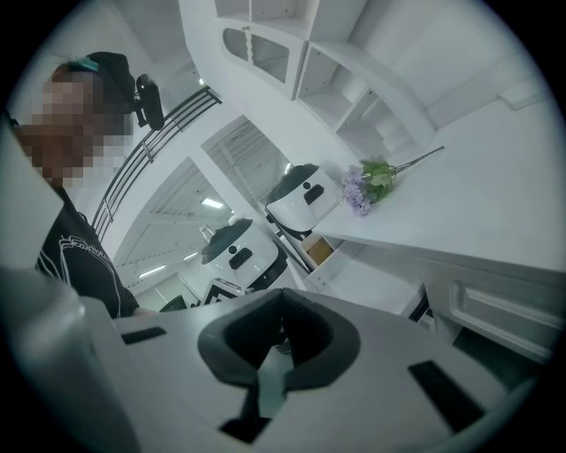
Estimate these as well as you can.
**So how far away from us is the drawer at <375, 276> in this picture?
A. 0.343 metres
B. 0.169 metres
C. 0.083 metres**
A

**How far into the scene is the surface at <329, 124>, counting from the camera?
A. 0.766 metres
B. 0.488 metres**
B

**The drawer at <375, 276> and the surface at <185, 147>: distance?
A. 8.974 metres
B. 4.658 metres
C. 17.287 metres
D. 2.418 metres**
D

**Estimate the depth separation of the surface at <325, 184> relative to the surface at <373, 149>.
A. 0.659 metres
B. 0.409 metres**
B

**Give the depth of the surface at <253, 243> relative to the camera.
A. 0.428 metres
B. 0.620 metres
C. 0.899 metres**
C

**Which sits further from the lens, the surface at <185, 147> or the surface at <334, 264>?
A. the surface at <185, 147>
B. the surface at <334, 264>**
A

